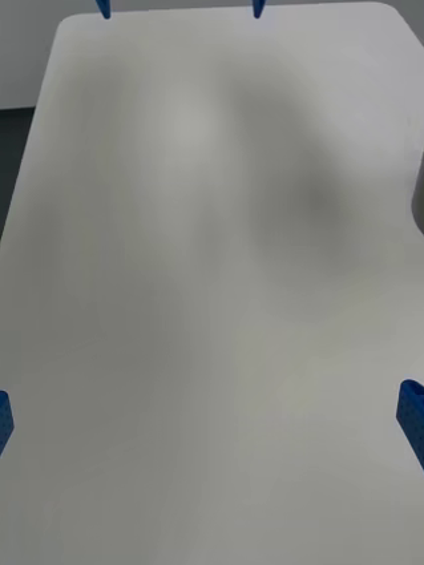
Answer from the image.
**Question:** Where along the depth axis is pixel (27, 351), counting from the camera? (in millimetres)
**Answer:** 467 mm

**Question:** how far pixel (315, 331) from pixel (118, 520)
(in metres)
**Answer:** 0.231 m

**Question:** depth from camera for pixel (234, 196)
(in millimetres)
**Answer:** 604 mm

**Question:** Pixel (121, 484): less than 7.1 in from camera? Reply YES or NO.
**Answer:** NO

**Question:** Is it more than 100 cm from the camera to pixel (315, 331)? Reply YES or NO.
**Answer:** NO

